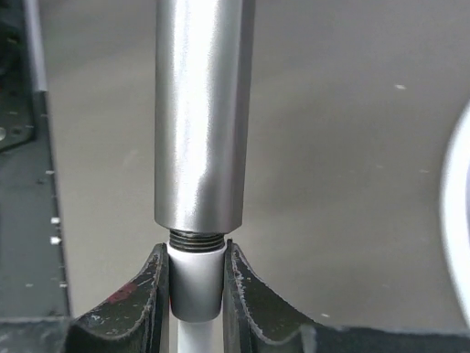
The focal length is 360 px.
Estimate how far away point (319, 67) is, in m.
0.270
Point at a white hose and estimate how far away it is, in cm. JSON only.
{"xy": [469, 197], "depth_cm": 21.8}
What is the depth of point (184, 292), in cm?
12.3
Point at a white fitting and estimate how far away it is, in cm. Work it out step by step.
Location: (195, 271)
Edges: (195, 322), (196, 253)
Size in pixels = sqrt((196 - 195)**2 + (322 - 253)**2) = 69 px
Physical size ~ 2.5 cm
Distance = focal length * physical size / size in pixels = 360 * 2.5 / 69 = 13.0 cm
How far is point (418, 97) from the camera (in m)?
0.247
